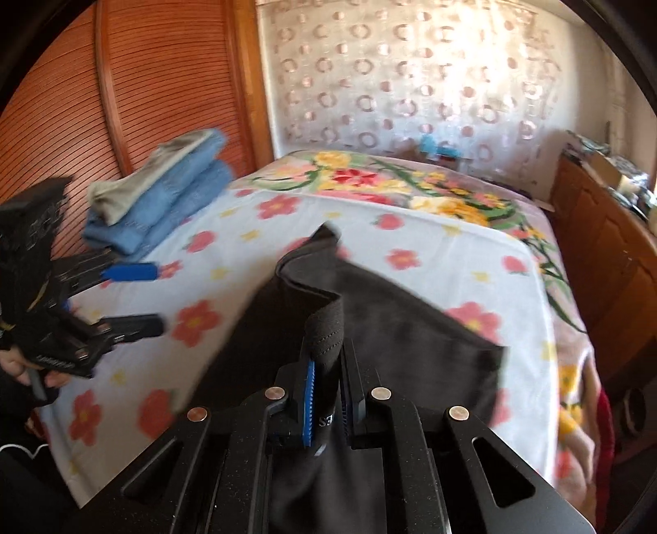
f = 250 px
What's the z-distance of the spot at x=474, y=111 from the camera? around 52 inches
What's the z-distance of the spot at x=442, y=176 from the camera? around 44 inches
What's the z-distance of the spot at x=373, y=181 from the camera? around 41 inches
